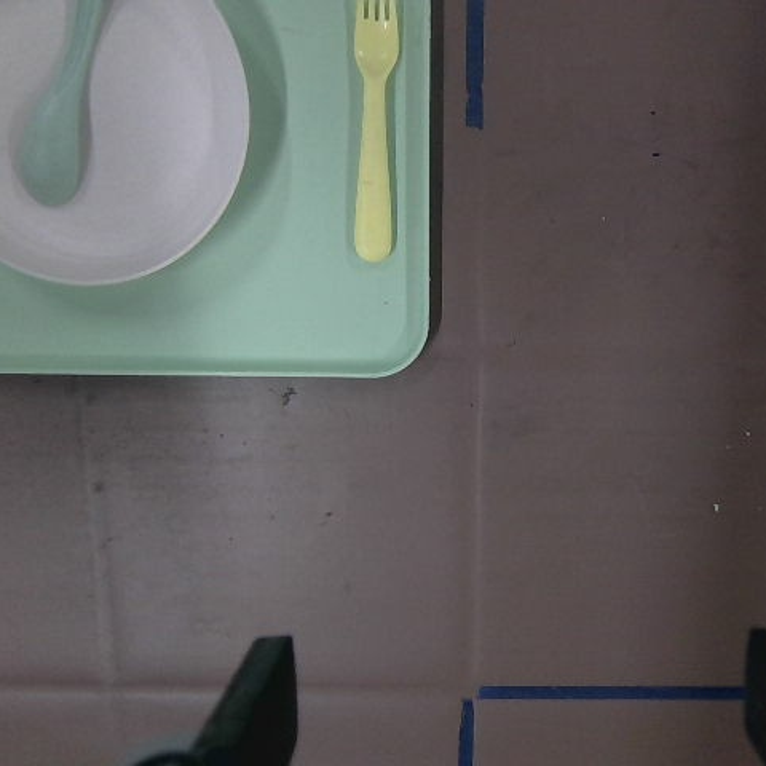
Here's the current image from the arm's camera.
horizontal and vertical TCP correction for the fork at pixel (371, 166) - left: 68 millimeters, then up: 157 millimeters
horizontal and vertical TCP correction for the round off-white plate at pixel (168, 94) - left: 184 millimeters, then up: 197 millimeters
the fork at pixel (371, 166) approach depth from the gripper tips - 291 millimeters
